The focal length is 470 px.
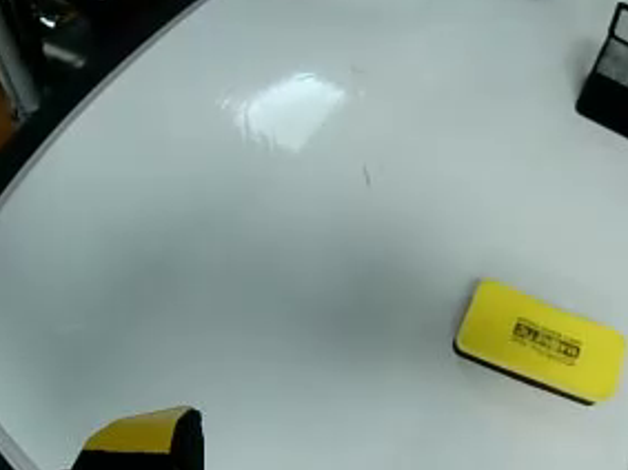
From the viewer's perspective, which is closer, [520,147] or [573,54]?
[520,147]

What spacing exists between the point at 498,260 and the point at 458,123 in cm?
13.5

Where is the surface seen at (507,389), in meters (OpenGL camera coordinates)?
(0.118, -0.101, -0.270)

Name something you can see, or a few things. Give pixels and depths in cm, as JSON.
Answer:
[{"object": "dark label", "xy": [538, 331], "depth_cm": 26.3}]

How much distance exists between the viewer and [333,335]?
30.3 centimetres

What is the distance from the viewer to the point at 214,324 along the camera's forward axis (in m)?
0.315

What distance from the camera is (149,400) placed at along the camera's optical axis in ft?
0.963

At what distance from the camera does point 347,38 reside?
1.483 ft

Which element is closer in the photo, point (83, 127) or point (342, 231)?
point (342, 231)

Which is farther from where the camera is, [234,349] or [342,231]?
[342,231]

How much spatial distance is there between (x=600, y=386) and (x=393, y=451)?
135mm

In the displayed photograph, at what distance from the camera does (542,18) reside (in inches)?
18.13

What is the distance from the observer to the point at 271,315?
0.315m

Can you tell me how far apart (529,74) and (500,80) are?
36 mm

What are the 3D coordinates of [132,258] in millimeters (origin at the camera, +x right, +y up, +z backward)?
(-145, -18, -348)

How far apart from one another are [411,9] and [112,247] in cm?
38.9

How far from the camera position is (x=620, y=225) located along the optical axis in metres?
0.318

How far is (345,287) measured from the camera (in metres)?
0.319
